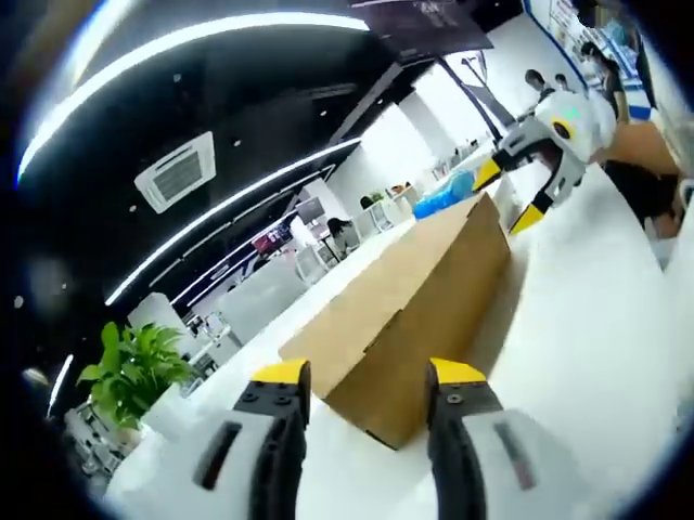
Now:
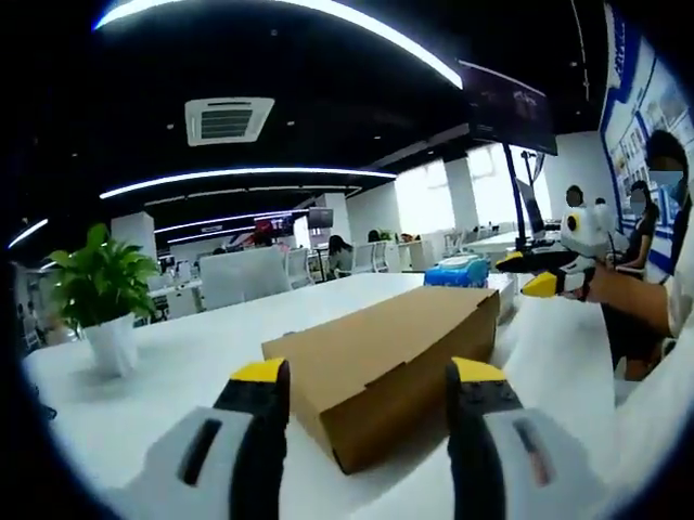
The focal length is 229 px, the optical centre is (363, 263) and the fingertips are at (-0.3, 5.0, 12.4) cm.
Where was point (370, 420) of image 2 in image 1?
[391, 383]
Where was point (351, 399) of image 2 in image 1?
[356, 368]
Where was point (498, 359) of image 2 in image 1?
[517, 267]
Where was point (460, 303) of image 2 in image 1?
[452, 222]
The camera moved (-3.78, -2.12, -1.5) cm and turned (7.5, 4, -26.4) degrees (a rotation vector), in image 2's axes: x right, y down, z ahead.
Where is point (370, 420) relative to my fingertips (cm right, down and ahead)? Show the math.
In image 1: (391, 383)
Lens distortion: large, but it has little effect on this depth
Corrected for the turn = (391, 383) rotated by (-7.5, -4, 26.4) degrees = (309, 420)
Parallax in x = 309 − 370 = -61 px
Pixels from centre = 309 − 363 = -54 px
Depth = (focal length × move right − pixels from centre × move ahead) ÷ parallax = (229 × (-3.78) − (-54) × (-1.5)) ÷ (-61) = (-865.62 − 81) ÷ (-61) = -946.62 ÷ (-61) = 15.5 cm
Right of the camera ≈ 0.6 cm
Down from the camera ≈ 12.9 cm
Offset = (right, down, depth) − fingertips = (0.6, 12.9, 15.5) − (-0.3, 5.0, 12.4) = (0.9, 7.9, 3.1) cm
Between the fingers? no
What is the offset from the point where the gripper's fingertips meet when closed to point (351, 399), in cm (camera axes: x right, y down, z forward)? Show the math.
In image 1: (356, 368)
Lens distortion: large, but it has little effect on this depth
Corrected for the turn = (356, 368) rotated by (-7.5, -4, 26.4) degrees = (282, 388)
Parallax in x = 282 − 351 = -69 px
Pixels from centre = 282 − 363 = -81 px
Depth = (focal length × move right − pixels from centre × move ahead) ÷ parallax = (229 × (-3.78) − (-81) × (-1.5)) ÷ (-69) = (-865.62 − 121.5) ÷ (-69) = -987.12 ÷ (-69) = 14.3 cm
Right of the camera ≈ -0.8 cm
Down from the camera ≈ 9.7 cm
Offset = (right, down, depth) − fingertips = (-0.8, 9.7, 14.3) − (-0.3, 5.0, 12.4) = (-0.5, 4.7, 1.9) cm
Between the fingers? no
